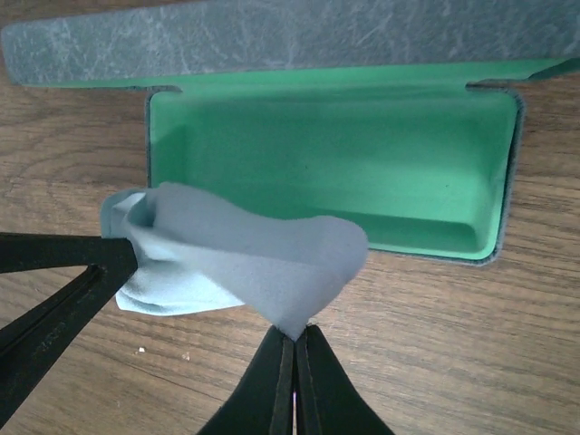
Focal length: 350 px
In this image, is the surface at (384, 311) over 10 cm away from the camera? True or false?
True
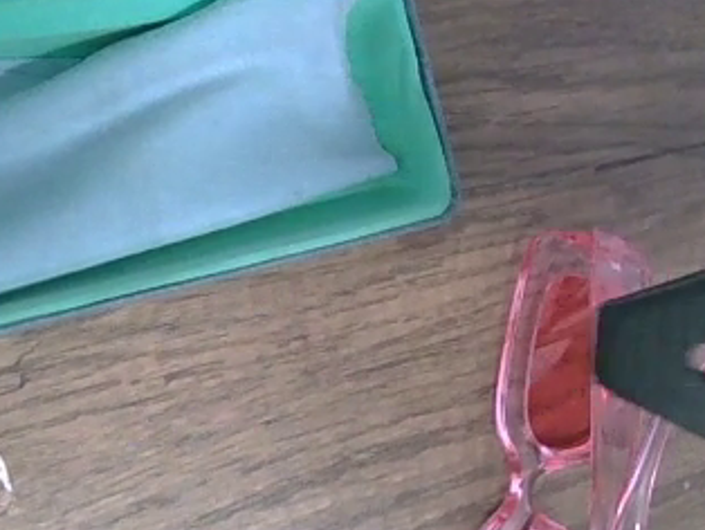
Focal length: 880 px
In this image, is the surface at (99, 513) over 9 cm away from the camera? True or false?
True
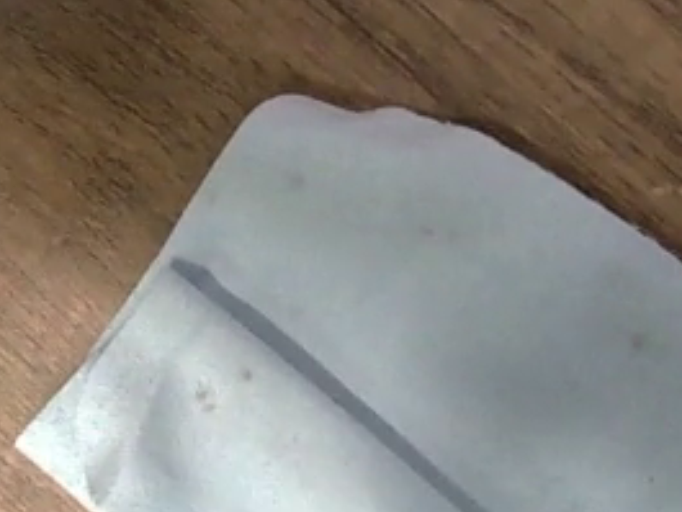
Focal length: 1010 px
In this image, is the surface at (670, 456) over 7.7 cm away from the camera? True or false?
True
